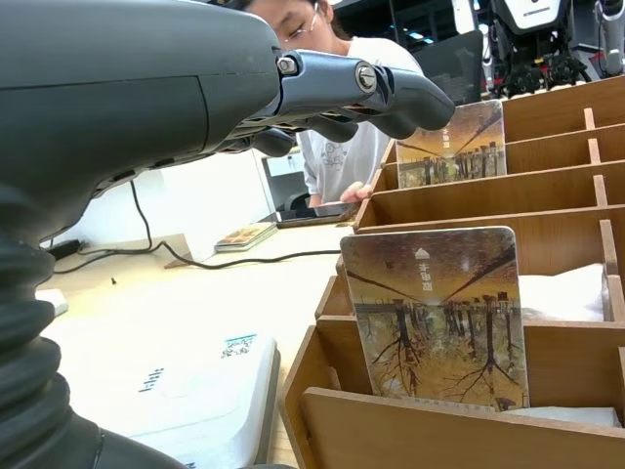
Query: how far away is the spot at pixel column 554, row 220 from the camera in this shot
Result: 153 mm
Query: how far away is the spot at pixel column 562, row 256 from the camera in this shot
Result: 157 mm
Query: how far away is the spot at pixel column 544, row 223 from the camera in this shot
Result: 156 mm
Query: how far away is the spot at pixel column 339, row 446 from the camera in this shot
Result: 143 mm
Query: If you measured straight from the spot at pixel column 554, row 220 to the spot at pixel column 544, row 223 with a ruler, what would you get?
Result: 4 mm
